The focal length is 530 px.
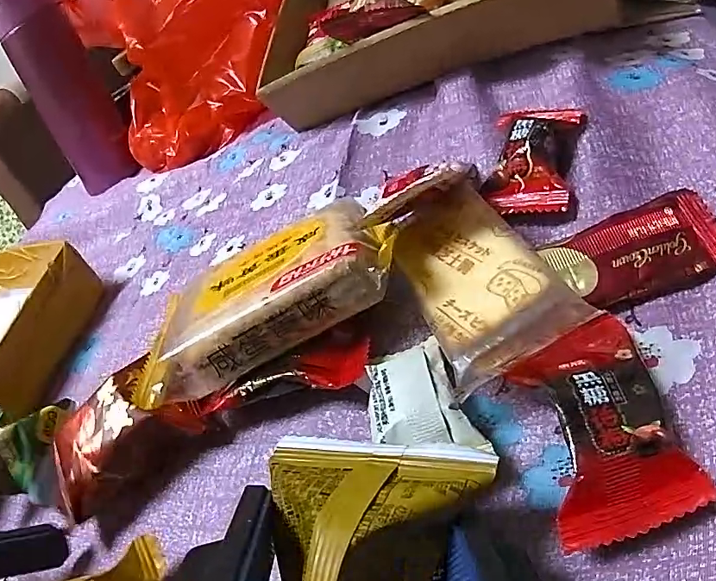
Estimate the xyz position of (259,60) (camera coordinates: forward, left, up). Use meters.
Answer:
(0.337, 0.066, 0.160)

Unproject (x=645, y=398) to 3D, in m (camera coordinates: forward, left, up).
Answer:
(0.110, -0.068, -0.024)

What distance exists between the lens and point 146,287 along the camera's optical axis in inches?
10.93

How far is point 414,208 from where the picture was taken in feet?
0.593

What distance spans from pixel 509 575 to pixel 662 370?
0.076m

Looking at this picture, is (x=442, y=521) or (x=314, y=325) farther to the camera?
(x=314, y=325)

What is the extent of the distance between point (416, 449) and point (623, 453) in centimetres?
4.6

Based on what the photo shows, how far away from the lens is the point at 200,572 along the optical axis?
81 mm

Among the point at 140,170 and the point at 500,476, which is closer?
the point at 500,476

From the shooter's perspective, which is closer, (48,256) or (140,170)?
(48,256)

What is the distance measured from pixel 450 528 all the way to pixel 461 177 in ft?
0.428

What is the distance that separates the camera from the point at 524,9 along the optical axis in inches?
8.62

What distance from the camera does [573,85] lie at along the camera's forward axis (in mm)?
219

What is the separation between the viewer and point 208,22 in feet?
1.096

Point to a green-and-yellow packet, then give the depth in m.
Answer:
(369, 572), 0.093 m

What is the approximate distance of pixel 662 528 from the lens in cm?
9.8

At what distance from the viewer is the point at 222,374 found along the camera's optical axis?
0.167 m

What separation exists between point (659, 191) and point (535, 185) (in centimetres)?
4.6
